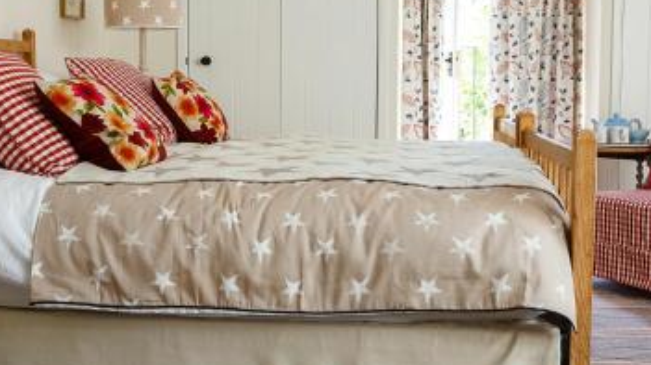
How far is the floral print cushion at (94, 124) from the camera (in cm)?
245.7
